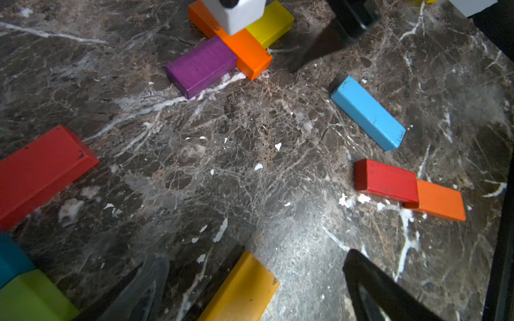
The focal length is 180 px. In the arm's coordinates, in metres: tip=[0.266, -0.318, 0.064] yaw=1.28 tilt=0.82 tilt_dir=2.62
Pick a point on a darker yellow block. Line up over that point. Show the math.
Darker yellow block: pixel (241, 289)
Going straight down, the gripper lands at: (237, 245)
Offset right in the image ~ 0.001 m
Offset up in the image ~ -0.023 m
Image right, in the arm's axes = (cos(yaw), sin(yaw)) = (cos(1.28), sin(1.28)) = (0.287, 0.958)
Image up, in the arm's axes = (-sin(yaw), cos(yaw)) = (-0.958, 0.287)
Move = offset right * image right + offset up * image up = 0.001 * (0.287, 0.958) + (-0.023) * (-0.958, 0.287) = (0.022, -0.006) m
Goal = tip + move = (0.266, -0.318) + (0.022, -0.006) = (0.288, -0.324) m
Distance to move = sqrt(0.022**2 + (-0.006)**2) = 0.023 m
Lined up before the move (within 0.02 m)? 0.023 >= 0.02, so no
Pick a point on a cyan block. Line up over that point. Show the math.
Cyan block: pixel (367, 114)
Going straight down, the gripper lands at: (237, 245)
Offset right in the image ~ 0.134 m
Offset up in the image ~ 0.118 m
Image right, in the arm's axes = (cos(yaw), sin(yaw)) = (cos(1.28), sin(1.28)) = (0.287, 0.958)
Image up, in the arm's axes = (-sin(yaw), cos(yaw)) = (-0.958, 0.287)
Move = offset right * image right + offset up * image up = 0.134 * (0.287, 0.958) + 0.118 * (-0.958, 0.287) = (-0.075, 0.162) m
Goal = tip + move = (0.266, -0.318) + (-0.075, 0.162) = (0.191, -0.156) m
Distance to move = sqrt((-0.075)**2 + 0.162**2) = 0.179 m
Lined up before the move (within 0.02 m)? 0.179 >= 0.02, so no
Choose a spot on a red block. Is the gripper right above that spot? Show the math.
Red block: pixel (384, 181)
Going straight down, the gripper lands at: (237, 245)
Offset right in the image ~ 0.140 m
Offset up in the image ~ 0.051 m
Image right, in the arm's axes = (cos(yaw), sin(yaw)) = (cos(1.28), sin(1.28)) = (0.287, 0.958)
Image up, in the arm's axes = (-sin(yaw), cos(yaw)) = (-0.958, 0.287)
Move = offset right * image right + offset up * image up = 0.140 * (0.287, 0.958) + 0.051 * (-0.958, 0.287) = (-0.009, 0.149) m
Goal = tip + move = (0.266, -0.318) + (-0.009, 0.149) = (0.257, -0.169) m
Distance to move = sqrt((-0.009)**2 + 0.149**2) = 0.149 m
Lined up (within 0.02 m)? 0.149 >= 0.02, so no
